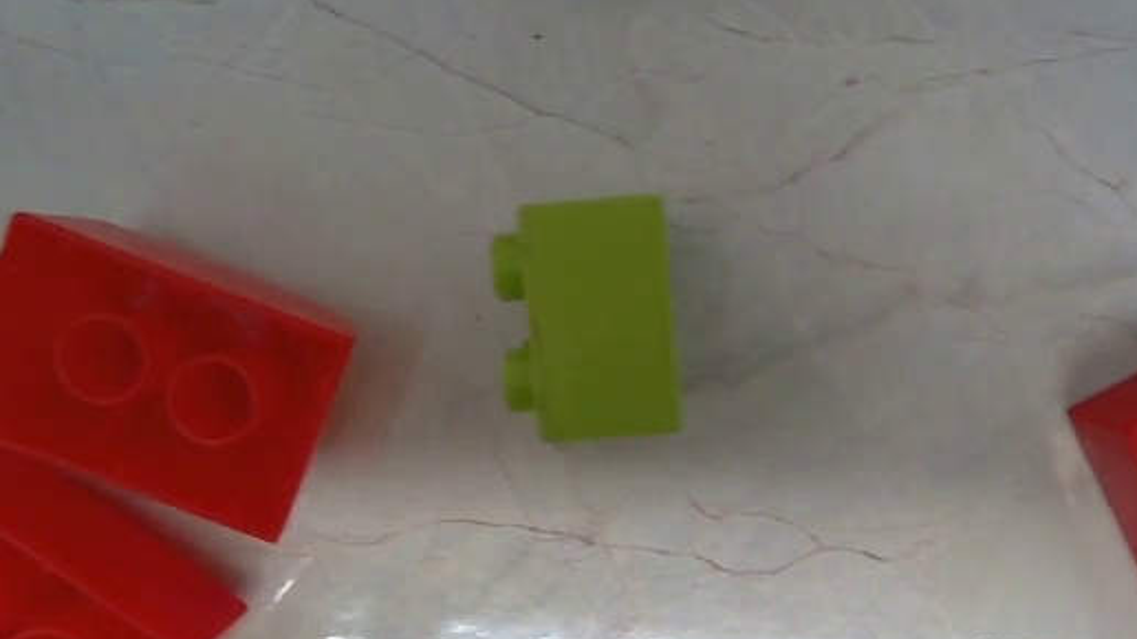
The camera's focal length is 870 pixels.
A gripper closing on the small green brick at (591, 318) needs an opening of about 1.9 centimetres.
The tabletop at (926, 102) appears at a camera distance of 14.4 centimetres.
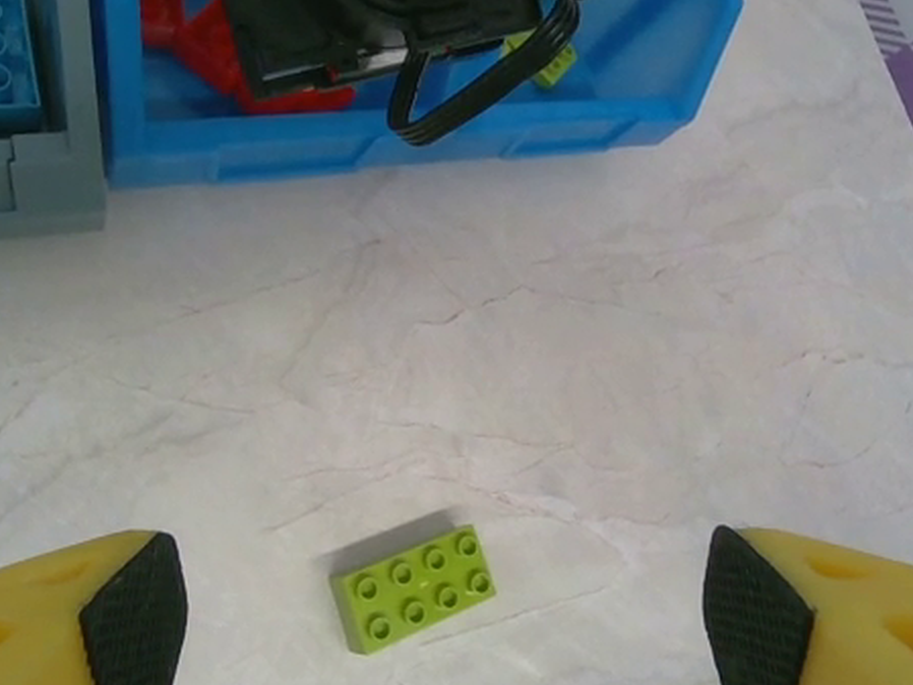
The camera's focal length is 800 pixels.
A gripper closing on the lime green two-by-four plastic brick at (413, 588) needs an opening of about 3.1 centimetres.
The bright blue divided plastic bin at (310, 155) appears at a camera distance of 35.2 centimetres.
